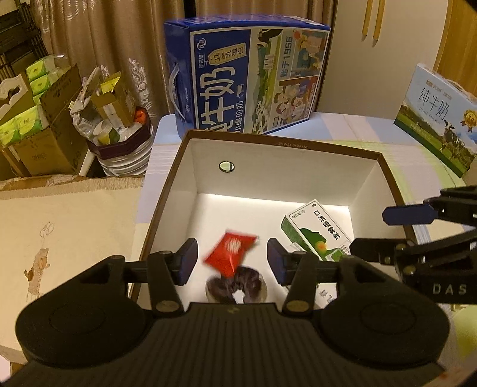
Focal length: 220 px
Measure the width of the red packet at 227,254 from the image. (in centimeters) 3.3 centimeters
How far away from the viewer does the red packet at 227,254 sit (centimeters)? 24.3 centimeters
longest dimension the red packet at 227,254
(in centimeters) 5.0 centimeters
